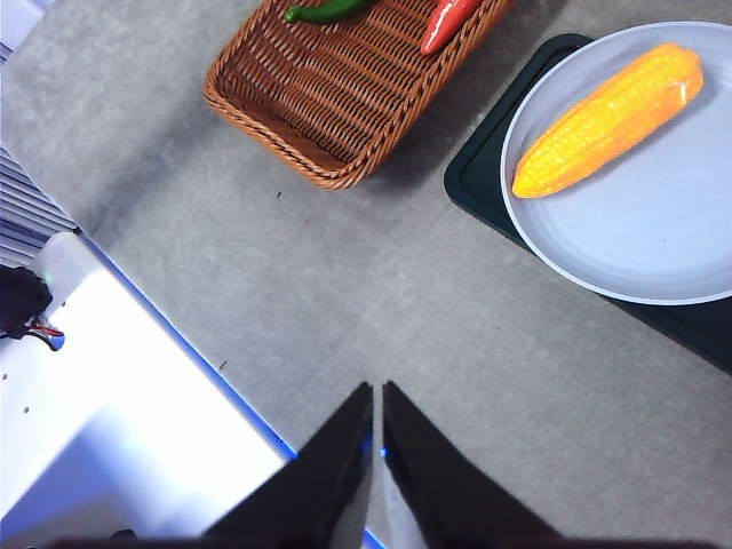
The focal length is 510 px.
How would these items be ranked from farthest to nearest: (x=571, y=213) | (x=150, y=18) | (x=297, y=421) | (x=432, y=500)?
(x=150, y=18) → (x=297, y=421) → (x=571, y=213) → (x=432, y=500)

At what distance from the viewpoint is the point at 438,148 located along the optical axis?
419mm

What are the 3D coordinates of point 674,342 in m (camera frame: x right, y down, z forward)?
(0.187, 0.044, 0.324)

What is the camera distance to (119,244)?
0.510 m

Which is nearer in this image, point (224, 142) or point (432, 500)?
point (432, 500)

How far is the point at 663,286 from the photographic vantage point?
1.060ft

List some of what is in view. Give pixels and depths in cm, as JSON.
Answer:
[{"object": "light-blue plate", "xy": [641, 253], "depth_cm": 34.0}]

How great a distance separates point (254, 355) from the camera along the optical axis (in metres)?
0.423

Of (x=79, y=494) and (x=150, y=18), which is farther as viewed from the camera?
(x=150, y=18)

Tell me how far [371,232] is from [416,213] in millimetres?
40

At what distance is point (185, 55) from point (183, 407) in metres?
0.372

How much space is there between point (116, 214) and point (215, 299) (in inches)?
6.43

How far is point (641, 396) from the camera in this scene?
1.054 ft

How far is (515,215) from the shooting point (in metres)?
0.350

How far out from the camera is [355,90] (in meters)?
0.450

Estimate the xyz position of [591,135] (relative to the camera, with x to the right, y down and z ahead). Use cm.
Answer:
(13.9, -8.8, 33.1)

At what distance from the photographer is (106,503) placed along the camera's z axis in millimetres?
424

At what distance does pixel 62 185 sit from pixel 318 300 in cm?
34.9
